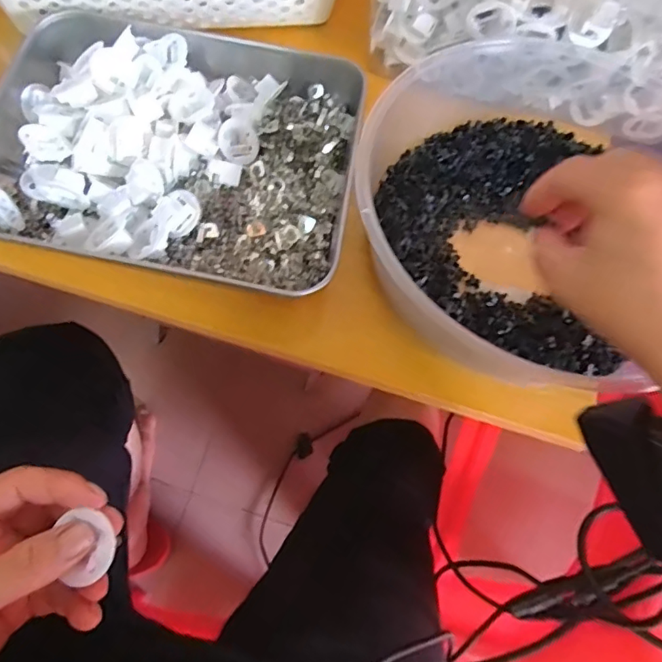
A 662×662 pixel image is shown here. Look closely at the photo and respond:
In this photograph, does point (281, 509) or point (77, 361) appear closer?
point (77, 361)

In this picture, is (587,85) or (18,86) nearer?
(18,86)

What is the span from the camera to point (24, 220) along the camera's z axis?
33.7 cm

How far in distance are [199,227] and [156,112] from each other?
0.094 meters

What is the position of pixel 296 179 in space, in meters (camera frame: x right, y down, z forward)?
(-0.027, -0.113, 0.376)

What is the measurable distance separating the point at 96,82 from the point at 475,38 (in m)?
0.269

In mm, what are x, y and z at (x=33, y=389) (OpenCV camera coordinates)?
(-241, 47, 404)

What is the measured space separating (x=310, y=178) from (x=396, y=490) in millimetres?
356

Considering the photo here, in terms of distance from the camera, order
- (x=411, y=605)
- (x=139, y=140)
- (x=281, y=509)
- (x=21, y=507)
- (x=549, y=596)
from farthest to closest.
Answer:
(x=281, y=509), (x=411, y=605), (x=549, y=596), (x=139, y=140), (x=21, y=507)

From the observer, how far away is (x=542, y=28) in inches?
13.98

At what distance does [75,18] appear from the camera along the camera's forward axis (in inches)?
14.18

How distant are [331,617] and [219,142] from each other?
1.329ft

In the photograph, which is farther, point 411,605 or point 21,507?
point 411,605

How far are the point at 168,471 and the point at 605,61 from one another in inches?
28.26

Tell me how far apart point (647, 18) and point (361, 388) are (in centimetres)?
58.4

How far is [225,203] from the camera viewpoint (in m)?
0.363

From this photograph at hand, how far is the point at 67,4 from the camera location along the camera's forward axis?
1.173ft

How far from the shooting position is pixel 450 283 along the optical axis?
35.5 cm

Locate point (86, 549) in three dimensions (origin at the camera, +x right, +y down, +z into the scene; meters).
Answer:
(-0.114, 0.100, 0.239)

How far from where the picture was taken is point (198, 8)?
1.262ft

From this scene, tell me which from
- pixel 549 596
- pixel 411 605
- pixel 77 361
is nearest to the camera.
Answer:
pixel 549 596

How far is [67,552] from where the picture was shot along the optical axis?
0.768ft

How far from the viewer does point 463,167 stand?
38.4 cm
